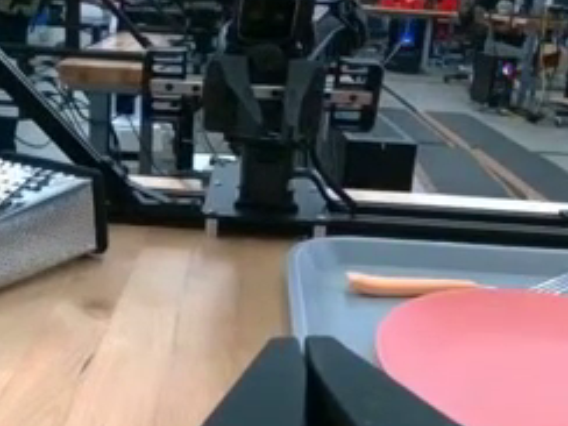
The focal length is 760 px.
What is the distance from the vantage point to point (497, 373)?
1.711ft

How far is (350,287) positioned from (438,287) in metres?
0.079

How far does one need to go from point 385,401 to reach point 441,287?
0.606m

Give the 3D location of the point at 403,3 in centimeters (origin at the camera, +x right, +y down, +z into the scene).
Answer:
(83.5, -147.4, 545.8)

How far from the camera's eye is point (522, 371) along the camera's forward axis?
52.9 centimetres

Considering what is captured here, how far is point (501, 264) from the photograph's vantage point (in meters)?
0.730

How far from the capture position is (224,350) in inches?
20.69

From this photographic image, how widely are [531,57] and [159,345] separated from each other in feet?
17.328

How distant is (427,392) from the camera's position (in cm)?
47.5

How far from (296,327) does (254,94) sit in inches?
7.29

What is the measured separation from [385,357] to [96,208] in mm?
311

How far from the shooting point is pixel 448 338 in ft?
1.833

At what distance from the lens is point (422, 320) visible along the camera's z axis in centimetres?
56.4

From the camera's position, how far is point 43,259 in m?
0.623

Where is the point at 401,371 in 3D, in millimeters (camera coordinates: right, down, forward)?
(75, 103, 488)

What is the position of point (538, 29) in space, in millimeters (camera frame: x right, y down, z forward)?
(1747, -1263, 5361)

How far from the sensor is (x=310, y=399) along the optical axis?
93 millimetres

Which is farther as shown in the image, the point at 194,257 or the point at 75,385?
the point at 194,257

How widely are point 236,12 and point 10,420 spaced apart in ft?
1.127
